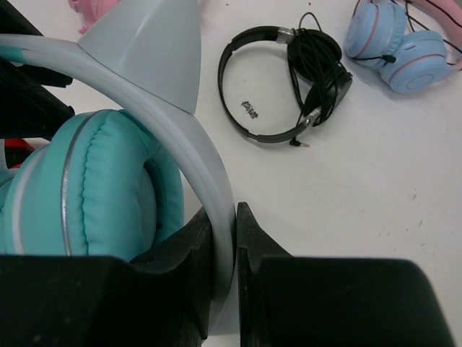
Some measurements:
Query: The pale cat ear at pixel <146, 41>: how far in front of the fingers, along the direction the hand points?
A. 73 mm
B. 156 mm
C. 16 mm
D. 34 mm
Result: C.
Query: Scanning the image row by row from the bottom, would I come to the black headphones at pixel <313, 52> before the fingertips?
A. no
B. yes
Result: A.
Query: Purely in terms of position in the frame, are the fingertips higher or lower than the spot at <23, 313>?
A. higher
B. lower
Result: A.
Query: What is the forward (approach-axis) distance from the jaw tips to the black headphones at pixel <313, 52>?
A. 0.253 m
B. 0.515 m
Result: A.
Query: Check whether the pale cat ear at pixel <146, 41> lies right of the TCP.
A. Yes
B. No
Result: B.
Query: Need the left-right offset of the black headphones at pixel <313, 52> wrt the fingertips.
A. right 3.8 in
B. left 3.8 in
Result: A.
